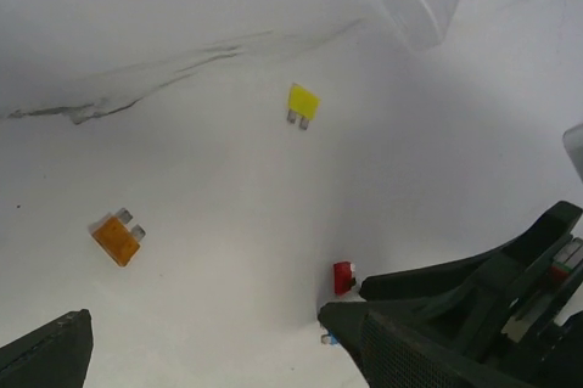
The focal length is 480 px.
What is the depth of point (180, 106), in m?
0.217
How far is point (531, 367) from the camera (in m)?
0.176
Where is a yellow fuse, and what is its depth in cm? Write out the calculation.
Position in the image: (302, 105)
Edge pixels: (294, 123), (307, 90)
Apparent span = sqrt((307 - 294)^2 + (123 - 90)^2) = 35 px
Actual span ≈ 2.0 cm
Depth = focal length * actual span / apparent span = 480 * 2.0 / 35 = 27.4 cm
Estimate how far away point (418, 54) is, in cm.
32.4
